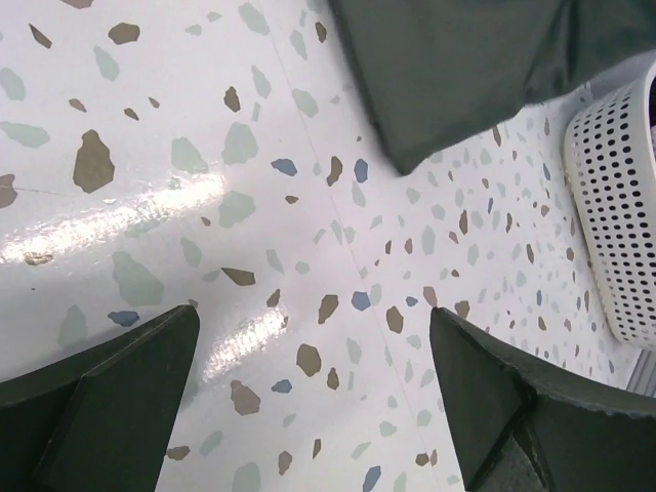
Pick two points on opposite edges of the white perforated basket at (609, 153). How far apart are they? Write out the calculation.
Physical size ≈ 27.5 cm
Opposite edges: (609, 94), (609, 324)
Apparent size = 324 - 94 = 230 px
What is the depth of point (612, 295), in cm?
47.6
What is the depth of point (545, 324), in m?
0.399
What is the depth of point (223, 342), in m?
0.187
